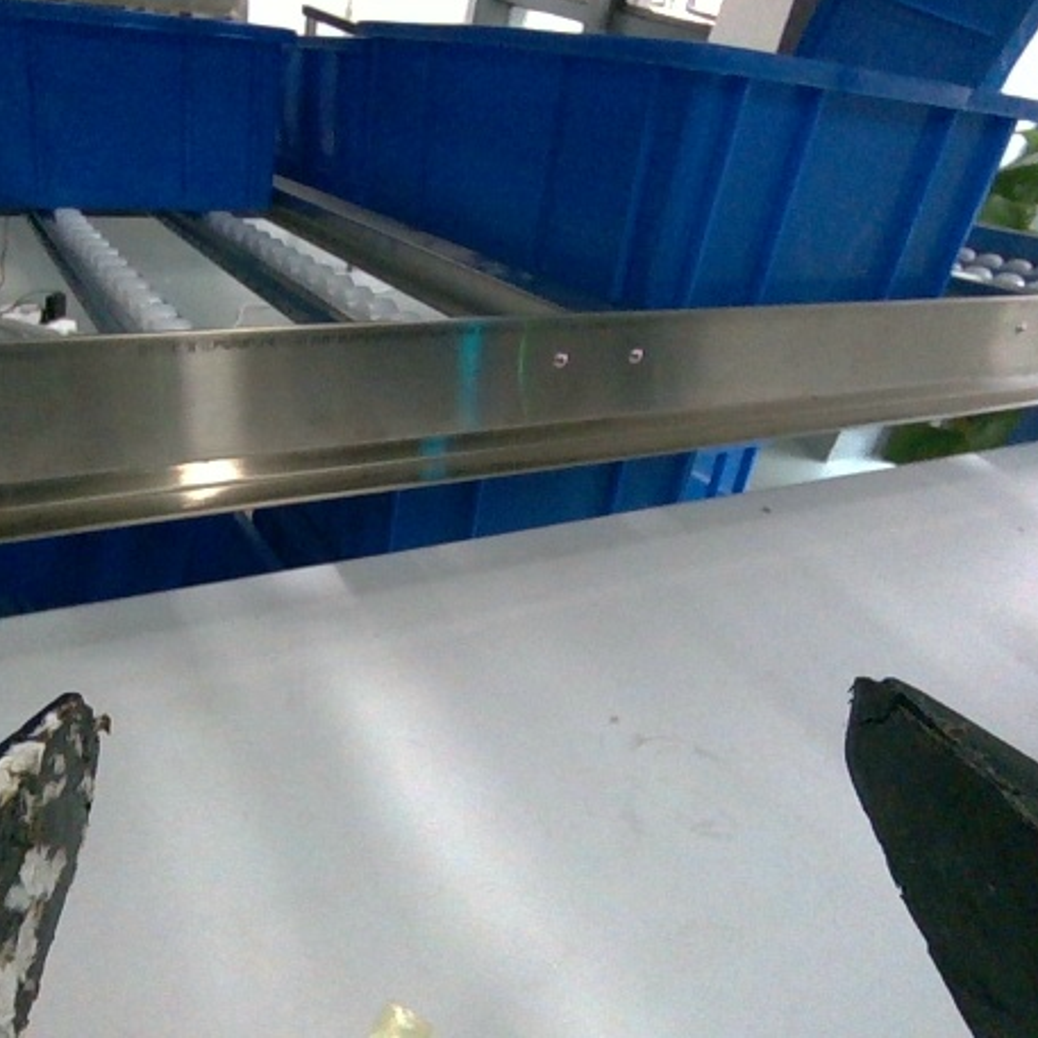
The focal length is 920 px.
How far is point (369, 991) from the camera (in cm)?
36.4
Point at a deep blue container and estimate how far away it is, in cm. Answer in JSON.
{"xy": [641, 173], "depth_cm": 57.3}
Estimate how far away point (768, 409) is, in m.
0.65
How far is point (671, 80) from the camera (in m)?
0.54
